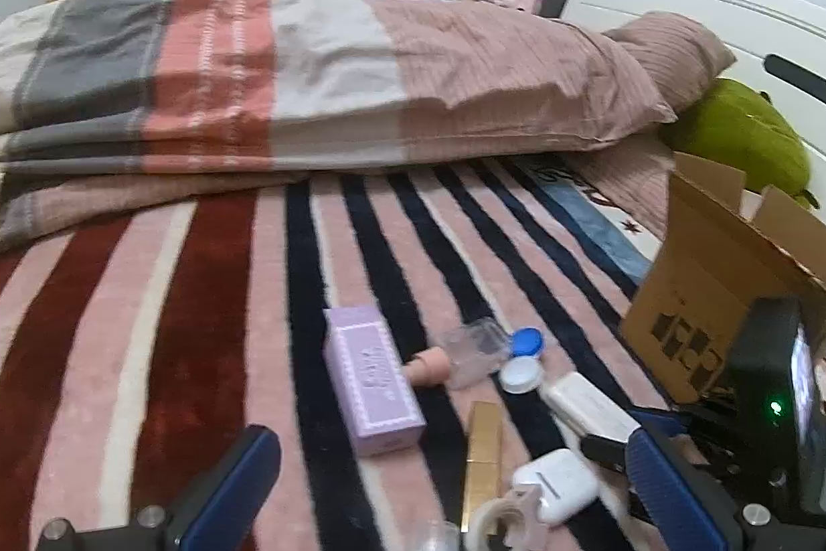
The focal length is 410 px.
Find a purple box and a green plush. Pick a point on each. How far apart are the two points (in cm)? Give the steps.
Purple box: pixel (379, 409), depth: about 22.0 cm
Green plush: pixel (732, 128), depth: about 58.0 cm
Gap across the image: about 68.2 cm
Depth gap = 58.0 - 22.0 = 36.0 cm
Total distance = sqrt(gap across the image^2 + depth gap^2) = sqrt(68.2^2 + 36.0^2) = 77.1 cm
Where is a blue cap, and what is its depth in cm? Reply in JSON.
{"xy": [528, 342], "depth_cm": 30.5}
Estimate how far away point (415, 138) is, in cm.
47.9
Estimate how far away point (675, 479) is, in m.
0.08
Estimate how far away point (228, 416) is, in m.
0.21
